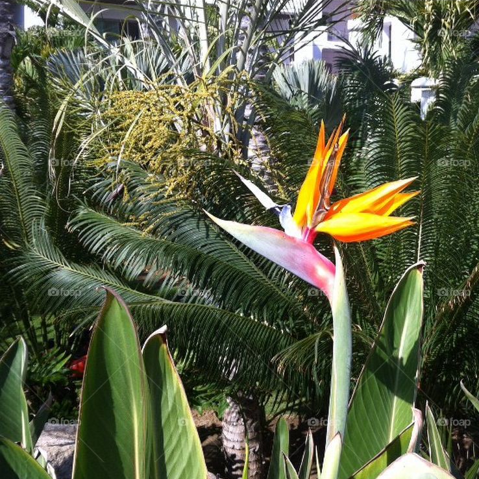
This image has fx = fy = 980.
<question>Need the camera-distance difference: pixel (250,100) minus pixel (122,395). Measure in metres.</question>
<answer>0.51 m</answer>
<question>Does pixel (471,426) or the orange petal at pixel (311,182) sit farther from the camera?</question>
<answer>Pixel (471,426)</answer>
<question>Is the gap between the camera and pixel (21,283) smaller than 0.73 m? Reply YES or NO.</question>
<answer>NO</answer>
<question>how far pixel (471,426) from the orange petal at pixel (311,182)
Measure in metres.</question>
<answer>0.63 m</answer>
